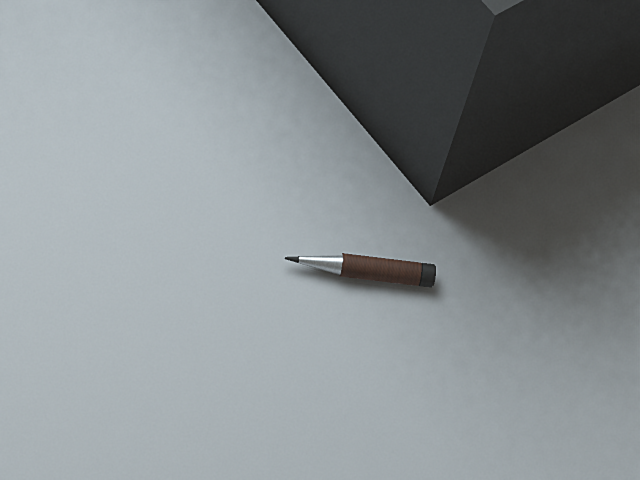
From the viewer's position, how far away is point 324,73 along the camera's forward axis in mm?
1375

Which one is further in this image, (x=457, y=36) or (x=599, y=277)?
(x=599, y=277)

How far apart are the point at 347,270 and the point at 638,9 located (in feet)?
0.88

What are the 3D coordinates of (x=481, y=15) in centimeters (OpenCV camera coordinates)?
(10.0, -13.8, 116.3)

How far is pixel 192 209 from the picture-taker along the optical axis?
1310mm

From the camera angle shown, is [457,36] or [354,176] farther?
[354,176]

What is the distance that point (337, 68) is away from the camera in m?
1.35

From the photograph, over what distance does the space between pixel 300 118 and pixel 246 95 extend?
4.3 cm

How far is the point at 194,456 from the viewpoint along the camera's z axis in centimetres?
121.4

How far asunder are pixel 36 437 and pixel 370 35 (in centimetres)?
35.3

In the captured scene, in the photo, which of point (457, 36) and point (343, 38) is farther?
point (343, 38)

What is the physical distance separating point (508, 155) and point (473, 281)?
4.16 inches

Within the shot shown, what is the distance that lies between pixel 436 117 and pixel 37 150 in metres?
0.28

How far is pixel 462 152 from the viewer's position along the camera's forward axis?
129.5 cm

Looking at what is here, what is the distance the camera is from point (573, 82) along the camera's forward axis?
1.32 meters

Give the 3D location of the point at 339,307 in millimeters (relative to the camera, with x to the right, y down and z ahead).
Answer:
(13, 46, 1285)

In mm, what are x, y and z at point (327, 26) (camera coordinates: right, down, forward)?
(5, -151, 1337)

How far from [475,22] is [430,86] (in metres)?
0.09

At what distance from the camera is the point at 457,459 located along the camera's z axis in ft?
4.06

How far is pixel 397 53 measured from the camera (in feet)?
4.17

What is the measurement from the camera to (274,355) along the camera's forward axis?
4.131ft
